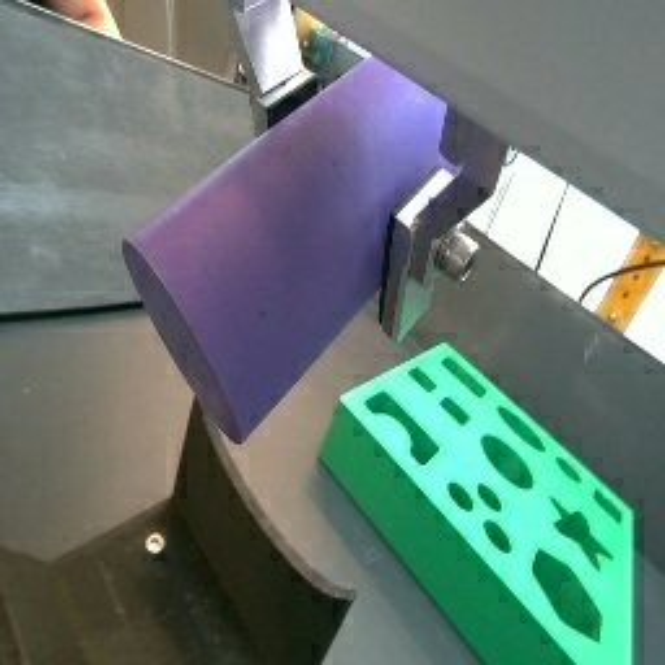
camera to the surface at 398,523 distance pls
307 millimeters or so.
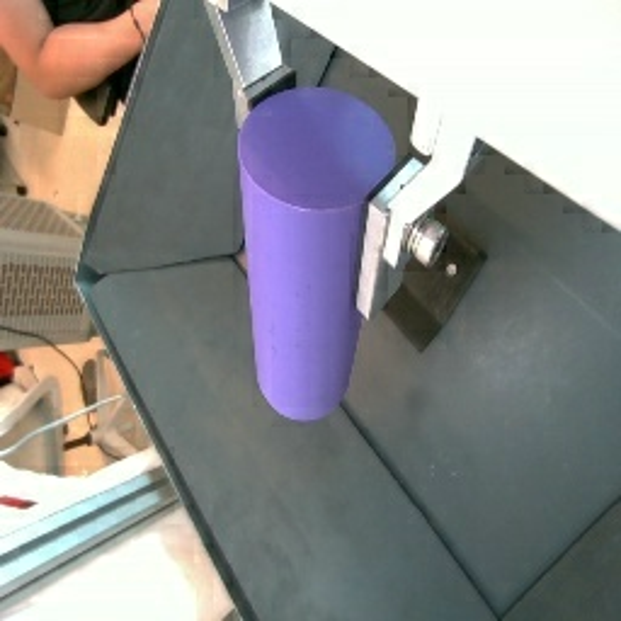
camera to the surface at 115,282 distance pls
588 millimeters or so.
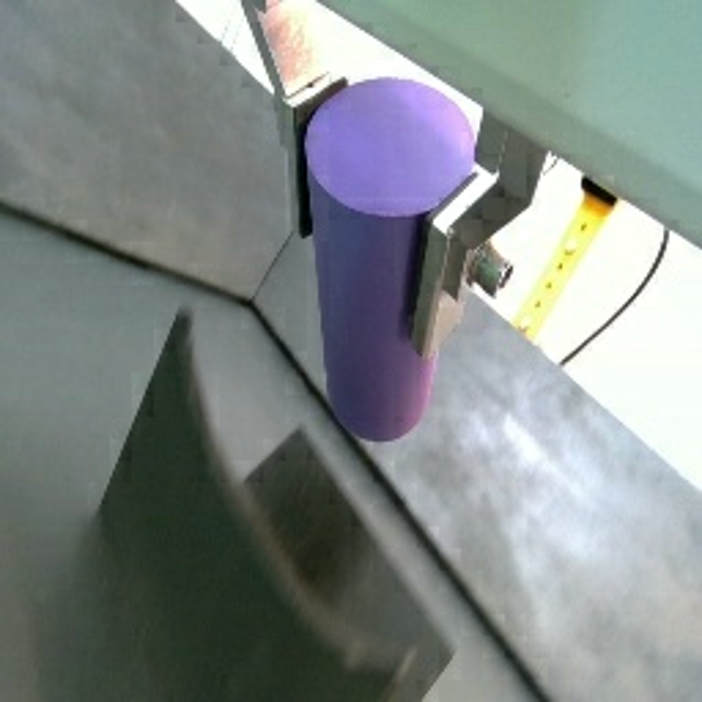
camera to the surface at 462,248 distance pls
102 millimeters or so.
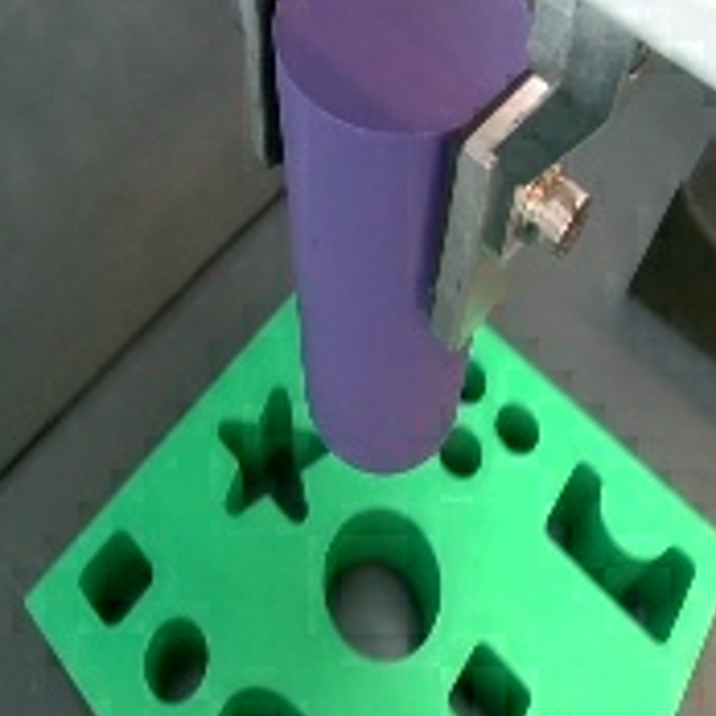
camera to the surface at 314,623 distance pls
278 millimeters or so.
